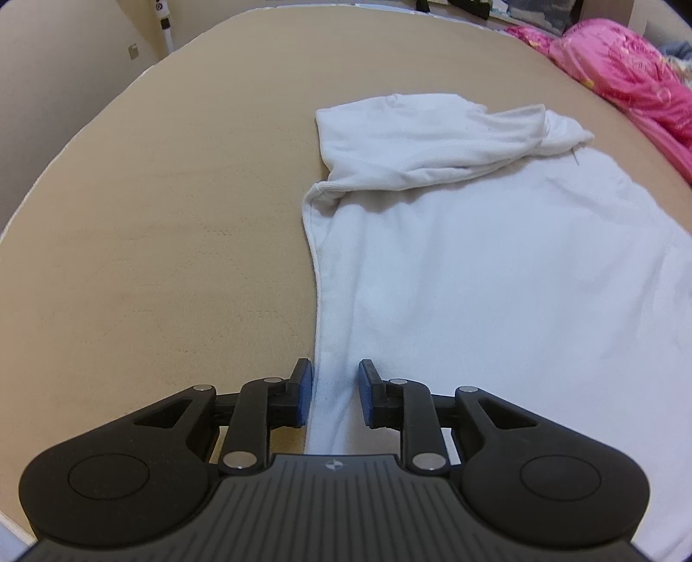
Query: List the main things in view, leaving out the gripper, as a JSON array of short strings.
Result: ["white cloth", "pink patterned cloth", "tan fabric-covered surface", "wall"]
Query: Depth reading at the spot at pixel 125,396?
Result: Around 17.4 cm.
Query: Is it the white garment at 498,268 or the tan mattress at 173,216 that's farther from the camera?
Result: The tan mattress.
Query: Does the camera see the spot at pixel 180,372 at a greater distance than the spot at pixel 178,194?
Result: No.
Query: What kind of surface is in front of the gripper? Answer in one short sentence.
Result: It is a wide, flat surface covered in plain tan fabric, like a bed.
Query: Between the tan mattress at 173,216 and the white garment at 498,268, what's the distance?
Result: Around 27.8 cm.
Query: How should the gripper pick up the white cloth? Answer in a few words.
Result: Pinch an edge and lift gently.
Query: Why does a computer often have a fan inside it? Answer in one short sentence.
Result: The fan moves air to keep the parts from overheating.
